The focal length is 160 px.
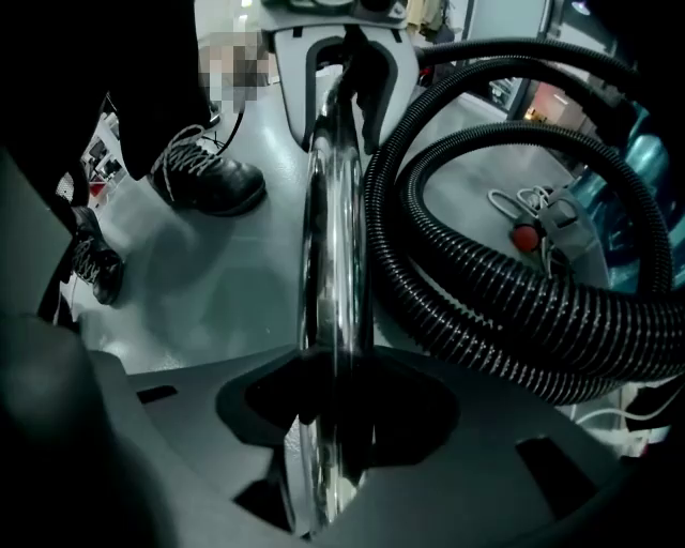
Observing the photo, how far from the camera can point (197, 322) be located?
144mm

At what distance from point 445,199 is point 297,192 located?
228mm

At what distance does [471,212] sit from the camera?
0.665 ft

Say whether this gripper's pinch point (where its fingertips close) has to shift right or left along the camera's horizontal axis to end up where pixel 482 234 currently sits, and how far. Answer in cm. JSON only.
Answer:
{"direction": "right", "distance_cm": 21.2}

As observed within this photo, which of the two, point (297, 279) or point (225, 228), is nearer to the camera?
point (297, 279)

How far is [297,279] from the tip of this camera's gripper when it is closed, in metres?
0.08

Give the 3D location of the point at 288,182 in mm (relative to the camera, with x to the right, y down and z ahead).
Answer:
(-79, -138, 236)

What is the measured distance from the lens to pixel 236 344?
0.14m

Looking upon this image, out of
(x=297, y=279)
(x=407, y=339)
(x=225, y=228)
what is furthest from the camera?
(x=225, y=228)

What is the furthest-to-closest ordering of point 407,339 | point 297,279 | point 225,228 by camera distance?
1. point 225,228
2. point 297,279
3. point 407,339

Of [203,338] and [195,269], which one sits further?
[195,269]

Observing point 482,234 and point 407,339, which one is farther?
point 482,234

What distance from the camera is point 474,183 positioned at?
0.782 ft

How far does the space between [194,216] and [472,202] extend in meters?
0.47

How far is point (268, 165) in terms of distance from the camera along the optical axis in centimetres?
26.6

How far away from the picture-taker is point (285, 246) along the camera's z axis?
0.596 feet

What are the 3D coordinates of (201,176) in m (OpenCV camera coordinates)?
(-0.191, -0.130, 0.168)

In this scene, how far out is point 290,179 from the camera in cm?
23.9

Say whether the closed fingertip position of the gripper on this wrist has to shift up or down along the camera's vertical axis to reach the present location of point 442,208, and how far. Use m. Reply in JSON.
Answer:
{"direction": "up", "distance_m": 0.141}

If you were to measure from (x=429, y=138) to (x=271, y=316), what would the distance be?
513 mm

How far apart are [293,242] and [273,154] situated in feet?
0.81

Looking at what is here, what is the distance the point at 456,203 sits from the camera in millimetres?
210

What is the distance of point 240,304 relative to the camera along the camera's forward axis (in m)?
0.15

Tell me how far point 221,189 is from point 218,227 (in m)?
0.05

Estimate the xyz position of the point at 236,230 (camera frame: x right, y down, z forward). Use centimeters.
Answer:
(-13.9, -5.2, 19.7)

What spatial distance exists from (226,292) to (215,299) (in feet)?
0.05

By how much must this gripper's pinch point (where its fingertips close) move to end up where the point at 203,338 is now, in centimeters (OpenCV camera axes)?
(-13.7, 2.2, 3.0)
